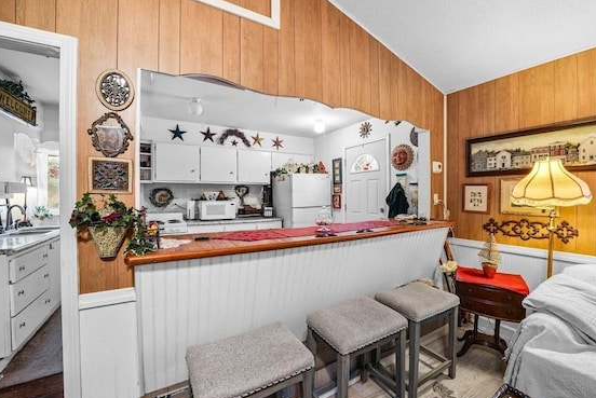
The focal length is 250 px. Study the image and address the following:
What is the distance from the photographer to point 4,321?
202 cm

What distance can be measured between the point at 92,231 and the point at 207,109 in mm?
2555

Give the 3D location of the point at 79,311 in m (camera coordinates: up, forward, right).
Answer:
(-0.55, 1.29, -1.07)

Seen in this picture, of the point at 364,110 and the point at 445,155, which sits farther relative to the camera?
the point at 445,155

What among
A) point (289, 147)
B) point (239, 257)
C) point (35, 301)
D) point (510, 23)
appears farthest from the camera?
point (289, 147)

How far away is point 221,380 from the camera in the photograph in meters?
1.05

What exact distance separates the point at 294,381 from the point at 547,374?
1358 mm

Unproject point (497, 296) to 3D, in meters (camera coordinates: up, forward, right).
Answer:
(-0.71, 1.85, 1.47)

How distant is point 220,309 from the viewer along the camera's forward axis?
1553 millimetres

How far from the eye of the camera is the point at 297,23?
6.07 ft

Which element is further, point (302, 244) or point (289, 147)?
point (289, 147)

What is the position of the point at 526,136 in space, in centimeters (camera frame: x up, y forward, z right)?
(58, 226, 210)

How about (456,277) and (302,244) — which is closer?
(302,244)

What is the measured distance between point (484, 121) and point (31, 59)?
431 centimetres

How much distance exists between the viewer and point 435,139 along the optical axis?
2.78m

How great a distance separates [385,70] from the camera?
7.71ft

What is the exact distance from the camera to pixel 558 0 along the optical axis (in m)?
1.58

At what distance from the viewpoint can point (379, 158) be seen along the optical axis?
12.4 feet

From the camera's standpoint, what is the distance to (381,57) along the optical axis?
232 cm

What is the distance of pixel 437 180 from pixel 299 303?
2070mm

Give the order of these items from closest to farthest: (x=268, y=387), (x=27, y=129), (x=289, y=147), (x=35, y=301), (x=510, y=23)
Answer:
(x=268, y=387)
(x=510, y=23)
(x=35, y=301)
(x=27, y=129)
(x=289, y=147)

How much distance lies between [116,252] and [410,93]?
277cm

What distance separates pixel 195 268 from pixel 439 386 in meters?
1.84
